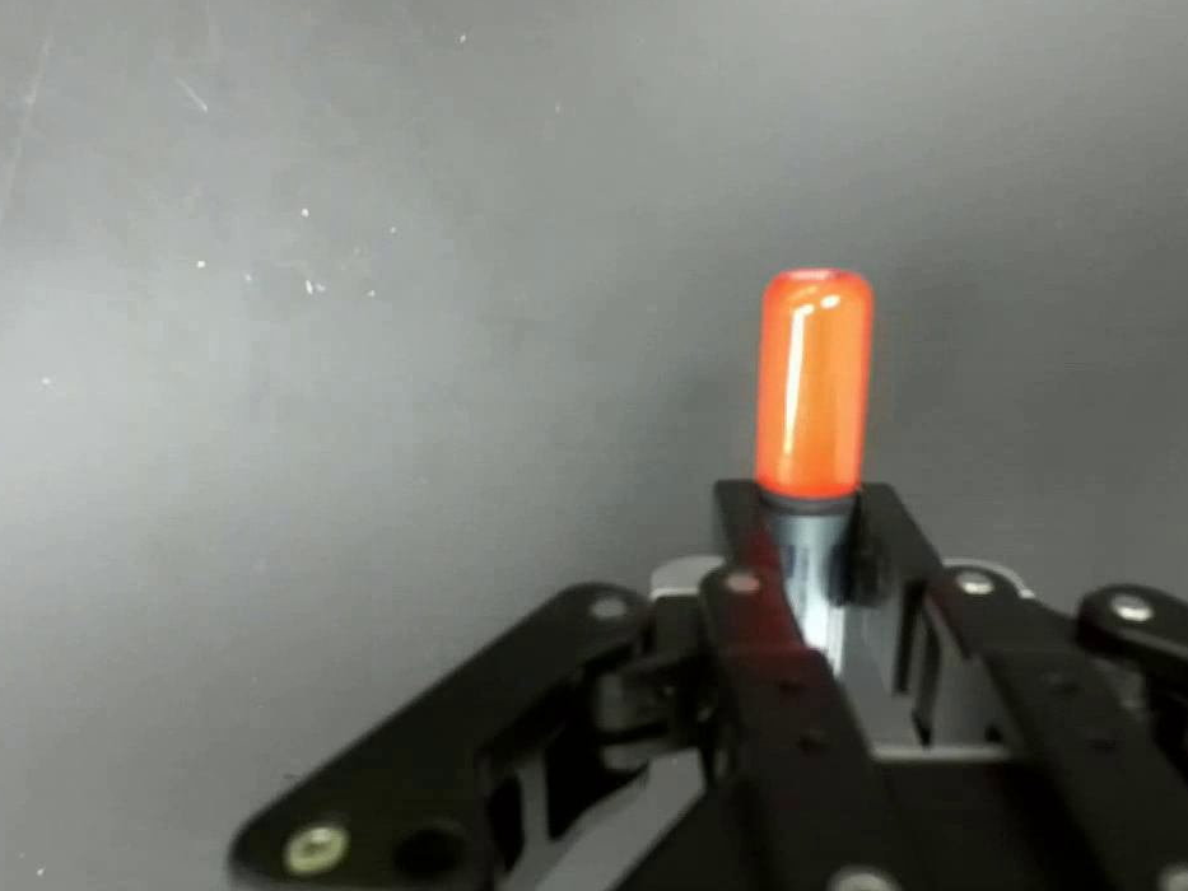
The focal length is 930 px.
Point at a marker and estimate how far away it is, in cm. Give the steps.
Pixel: (820, 301)
Edges: (756, 464), (860, 471)
Apparent size = √((860 - 756)² + (471 - 464)²) = 104 px
Physical size ≈ 1.8 cm
Depth = focal length · physical size / apparent size = 930 · 1.8 / 104 = 16.1 cm
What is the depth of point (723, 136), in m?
0.23
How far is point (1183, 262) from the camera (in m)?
0.24
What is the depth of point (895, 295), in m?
0.24
